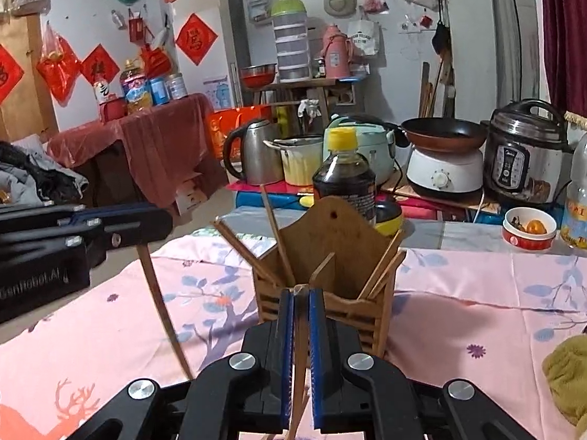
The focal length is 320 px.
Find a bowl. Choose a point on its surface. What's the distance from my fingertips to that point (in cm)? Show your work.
Where the fingertips would meet: pixel (305, 305), depth ≈ 12.9 cm
Bowl: pixel (256, 77), depth ≈ 203.1 cm
Ahead = object depth - fingertip depth = 203.1 - 12.9 = 190.2 cm
Right of the fingertips ≈ -31.4 cm
Down from the fingertips ≈ -97.3 cm
Straight-line distance = √(ahead² + right² + down²) = √(190.2² + (-31.4)² + (-97.3)²) = 215.9 cm
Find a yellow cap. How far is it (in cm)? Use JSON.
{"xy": [341, 137], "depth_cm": 34.8}
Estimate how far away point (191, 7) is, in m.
2.054
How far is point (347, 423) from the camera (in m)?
0.063
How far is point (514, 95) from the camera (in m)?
1.712
